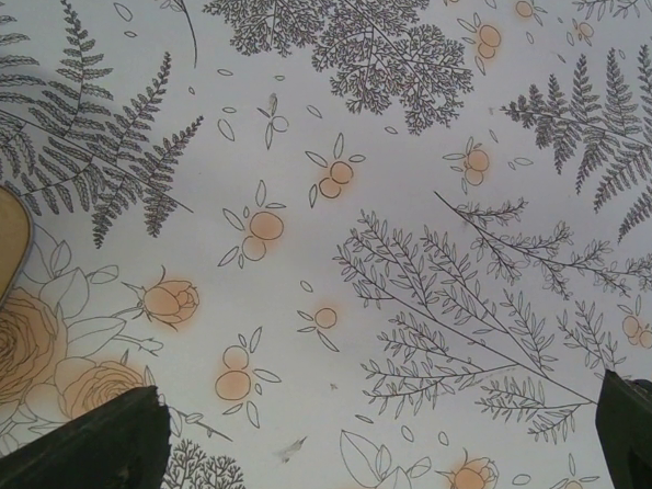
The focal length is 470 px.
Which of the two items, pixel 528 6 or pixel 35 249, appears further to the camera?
pixel 528 6

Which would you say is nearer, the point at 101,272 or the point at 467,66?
the point at 101,272

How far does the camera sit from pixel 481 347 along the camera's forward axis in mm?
193

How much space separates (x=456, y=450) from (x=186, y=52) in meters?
0.193

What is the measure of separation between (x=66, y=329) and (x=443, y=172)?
15.6cm

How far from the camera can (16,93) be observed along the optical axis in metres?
0.184

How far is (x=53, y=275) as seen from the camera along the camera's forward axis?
0.179 metres

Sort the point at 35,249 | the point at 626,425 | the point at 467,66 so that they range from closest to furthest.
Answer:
the point at 626,425, the point at 35,249, the point at 467,66

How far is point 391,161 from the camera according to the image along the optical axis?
19.7 cm

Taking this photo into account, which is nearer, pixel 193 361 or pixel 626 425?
pixel 626 425

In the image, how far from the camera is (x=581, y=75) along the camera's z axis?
0.212 m

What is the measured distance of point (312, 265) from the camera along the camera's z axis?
0.189 metres

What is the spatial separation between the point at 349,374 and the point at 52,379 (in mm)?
105

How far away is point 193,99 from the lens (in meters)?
0.191

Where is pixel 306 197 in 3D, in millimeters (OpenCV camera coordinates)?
(-7, -19, 191)

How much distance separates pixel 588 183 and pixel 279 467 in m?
0.181

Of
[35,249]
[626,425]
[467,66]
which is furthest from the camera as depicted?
[467,66]

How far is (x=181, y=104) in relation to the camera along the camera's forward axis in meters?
0.190

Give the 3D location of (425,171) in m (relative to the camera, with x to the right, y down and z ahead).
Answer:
(0.043, -0.031, 0.198)

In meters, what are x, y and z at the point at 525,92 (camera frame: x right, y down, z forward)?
(0.092, -0.070, 0.207)

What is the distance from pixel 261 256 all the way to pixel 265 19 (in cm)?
9.8

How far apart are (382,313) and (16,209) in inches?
5.39

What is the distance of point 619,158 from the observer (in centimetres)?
20.9
